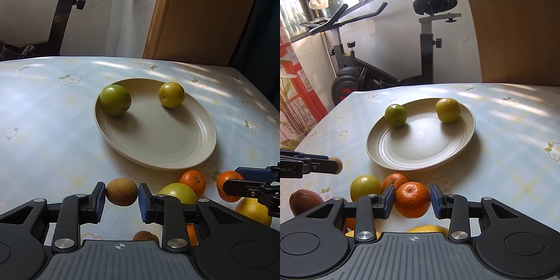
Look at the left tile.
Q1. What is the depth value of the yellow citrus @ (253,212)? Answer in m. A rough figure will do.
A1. 0.19

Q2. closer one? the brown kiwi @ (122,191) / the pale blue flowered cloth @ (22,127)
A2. brown kiwi

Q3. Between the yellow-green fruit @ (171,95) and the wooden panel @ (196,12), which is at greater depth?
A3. wooden panel

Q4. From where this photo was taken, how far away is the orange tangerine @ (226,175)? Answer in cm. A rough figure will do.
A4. 21

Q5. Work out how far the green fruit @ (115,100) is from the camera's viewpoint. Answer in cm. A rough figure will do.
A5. 28

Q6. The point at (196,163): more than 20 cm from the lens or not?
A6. yes

